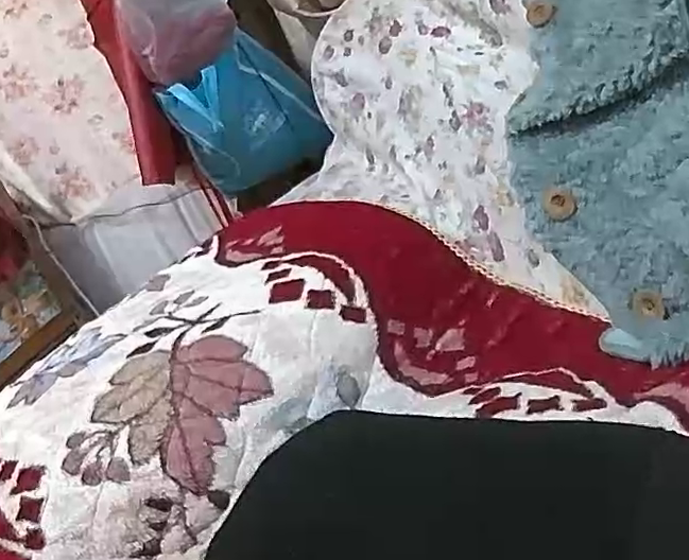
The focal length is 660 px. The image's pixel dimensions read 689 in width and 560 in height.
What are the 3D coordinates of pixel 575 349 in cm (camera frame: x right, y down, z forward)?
(17.1, 4.8, 46.6)

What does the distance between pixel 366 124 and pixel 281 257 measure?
0.870 ft

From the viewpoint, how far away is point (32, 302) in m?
1.398

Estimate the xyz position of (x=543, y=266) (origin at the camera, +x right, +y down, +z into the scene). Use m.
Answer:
(0.169, -0.016, 0.552)

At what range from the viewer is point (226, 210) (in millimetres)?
1250

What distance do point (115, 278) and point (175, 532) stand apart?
1197mm

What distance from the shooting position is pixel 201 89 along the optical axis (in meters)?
0.964

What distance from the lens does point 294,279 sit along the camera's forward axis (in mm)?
586

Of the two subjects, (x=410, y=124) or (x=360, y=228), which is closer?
(x=360, y=228)

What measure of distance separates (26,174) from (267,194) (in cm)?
70.5

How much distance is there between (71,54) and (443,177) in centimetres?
110.2

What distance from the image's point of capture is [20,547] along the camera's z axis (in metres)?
0.439

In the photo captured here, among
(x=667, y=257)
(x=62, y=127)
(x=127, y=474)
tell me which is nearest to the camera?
(x=667, y=257)

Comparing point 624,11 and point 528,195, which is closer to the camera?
point 624,11

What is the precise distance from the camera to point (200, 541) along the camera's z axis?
1.470ft

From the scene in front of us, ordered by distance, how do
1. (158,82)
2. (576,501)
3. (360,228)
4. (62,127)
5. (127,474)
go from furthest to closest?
1. (62,127)
2. (158,82)
3. (360,228)
4. (127,474)
5. (576,501)

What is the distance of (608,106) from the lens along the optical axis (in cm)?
48.4

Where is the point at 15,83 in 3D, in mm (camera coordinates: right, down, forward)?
(-785, -531, 1389)

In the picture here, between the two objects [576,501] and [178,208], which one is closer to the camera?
[576,501]

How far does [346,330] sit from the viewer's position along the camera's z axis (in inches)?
21.43

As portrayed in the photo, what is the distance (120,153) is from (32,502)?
1.124m

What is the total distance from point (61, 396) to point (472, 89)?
48.2 cm

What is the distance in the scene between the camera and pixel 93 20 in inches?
42.51
